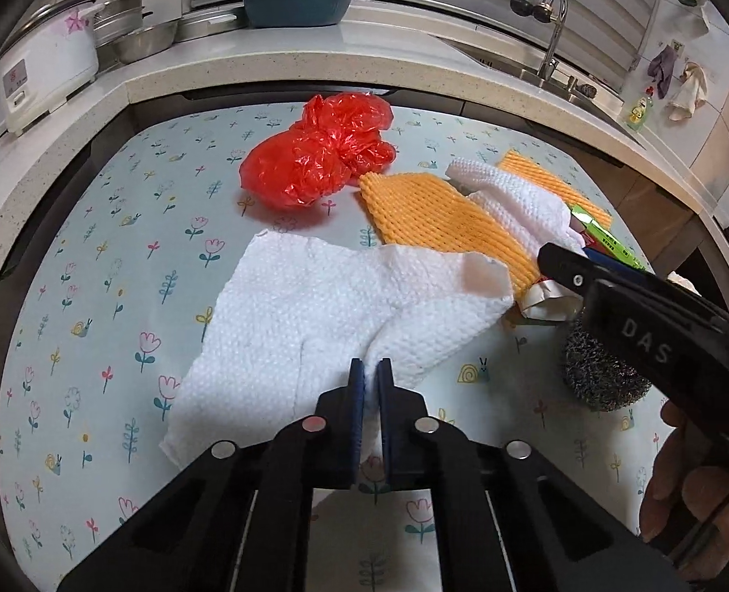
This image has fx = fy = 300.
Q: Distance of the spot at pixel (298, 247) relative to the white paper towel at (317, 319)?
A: 5.3 cm.
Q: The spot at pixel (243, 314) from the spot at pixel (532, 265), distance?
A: 16.2 cm.
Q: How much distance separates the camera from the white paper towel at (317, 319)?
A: 15.2 cm.
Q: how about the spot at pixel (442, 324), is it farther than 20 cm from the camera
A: No.
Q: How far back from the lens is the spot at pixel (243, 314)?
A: 14.9 cm.
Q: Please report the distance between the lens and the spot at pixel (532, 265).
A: 15.0 cm.
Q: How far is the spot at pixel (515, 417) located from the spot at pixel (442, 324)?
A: 6.9 cm.
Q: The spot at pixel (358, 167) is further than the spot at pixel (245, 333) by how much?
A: 6.5 cm.
